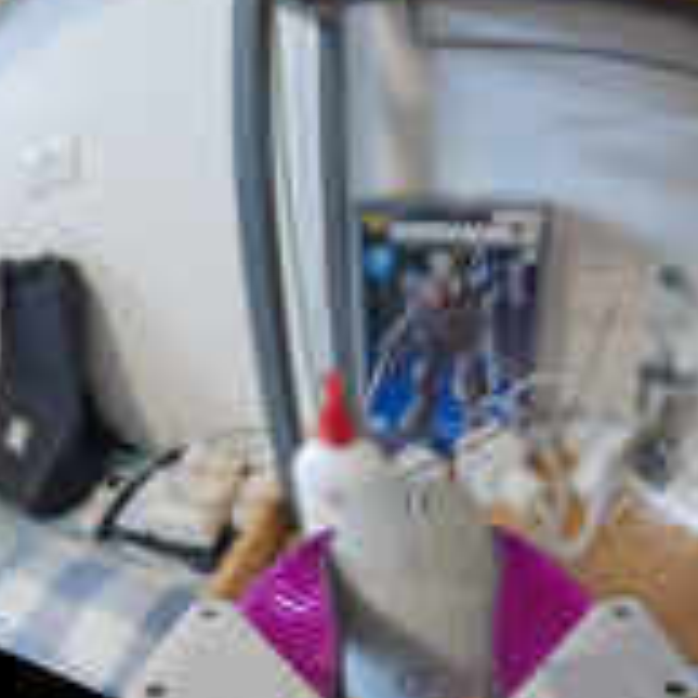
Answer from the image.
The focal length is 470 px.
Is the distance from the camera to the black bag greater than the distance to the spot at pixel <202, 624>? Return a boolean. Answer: True
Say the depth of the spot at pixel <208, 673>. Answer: 0.07 m.
